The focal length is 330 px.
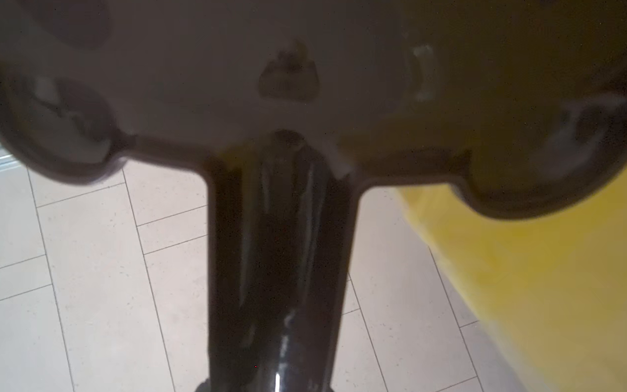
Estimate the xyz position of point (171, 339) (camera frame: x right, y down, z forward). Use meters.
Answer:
(-0.182, 0.173, 0.395)

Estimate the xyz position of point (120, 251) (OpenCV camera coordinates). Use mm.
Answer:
(-255, 69, 400)

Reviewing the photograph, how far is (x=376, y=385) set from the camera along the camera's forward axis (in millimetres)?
443

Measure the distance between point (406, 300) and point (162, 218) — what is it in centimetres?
35.0

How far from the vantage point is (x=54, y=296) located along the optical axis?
0.370m

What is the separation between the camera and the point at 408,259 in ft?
1.606

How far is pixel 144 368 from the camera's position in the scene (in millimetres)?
380

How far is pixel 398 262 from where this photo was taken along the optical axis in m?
0.485

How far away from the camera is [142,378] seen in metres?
0.377

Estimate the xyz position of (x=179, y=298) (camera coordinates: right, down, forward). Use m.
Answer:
(-0.177, 0.126, 0.407)

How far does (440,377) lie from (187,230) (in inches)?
15.03

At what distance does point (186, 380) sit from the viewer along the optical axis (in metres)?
0.389

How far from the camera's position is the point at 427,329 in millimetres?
474

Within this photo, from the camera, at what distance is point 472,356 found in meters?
0.477

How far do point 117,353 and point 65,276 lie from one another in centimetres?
11.5
